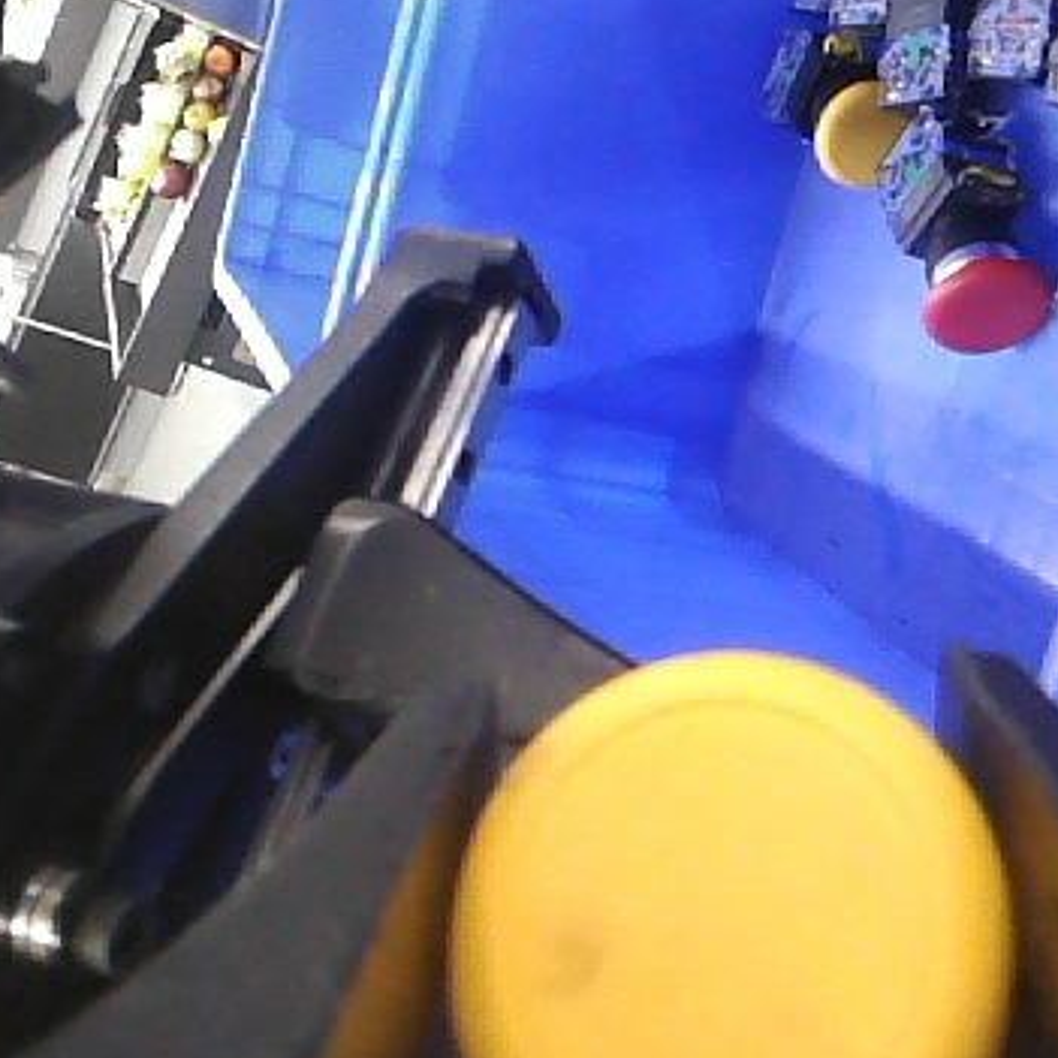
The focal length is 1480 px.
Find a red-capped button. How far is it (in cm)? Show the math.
Pixel: (996, 296)
Edge pixels: (987, 257), (987, 351)
Size in the image = 351 − 257 = 94 px
Physical size ≈ 2.8 cm
Distance from the camera = focal length × physical size / size in the image = 1480 × 2.8 / 94 = 44.1 cm
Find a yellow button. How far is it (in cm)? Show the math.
Pixel: (736, 923)
Edge pixels: (459, 892), (1005, 892)
Size in the image = 1005 − 459 = 546 px
Physical size ≈ 3.4 cm
Distance from the camera = focal length × physical size / size in the image = 1480 × 3.4 / 546 = 9.2 cm
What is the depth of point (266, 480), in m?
0.175
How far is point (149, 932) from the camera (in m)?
0.154
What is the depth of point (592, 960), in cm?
8.9
